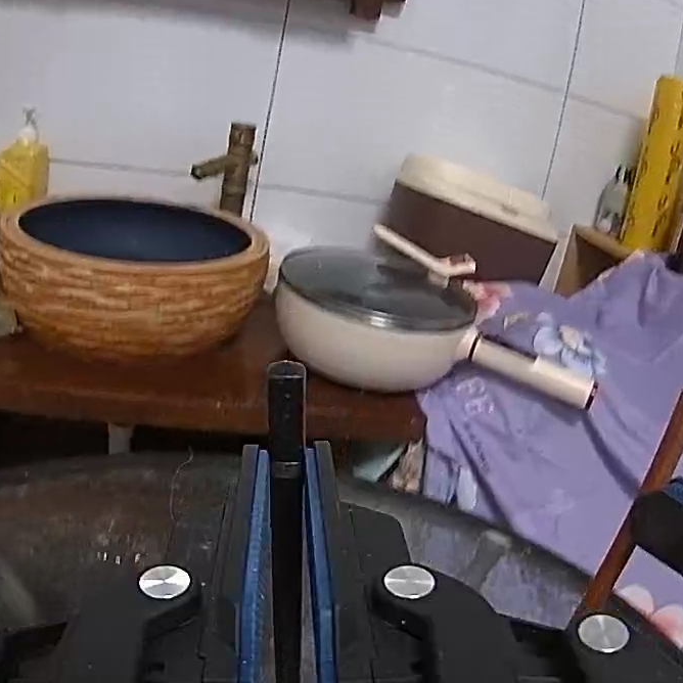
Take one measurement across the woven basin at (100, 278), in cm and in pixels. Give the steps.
Actual size ≈ 34.8 cm
Opposite edges: (1, 279), (264, 279)
Apparent size = 264 - 1 = 263 px
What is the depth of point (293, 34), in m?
1.049
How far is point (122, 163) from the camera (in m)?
1.078
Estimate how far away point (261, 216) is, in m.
1.159
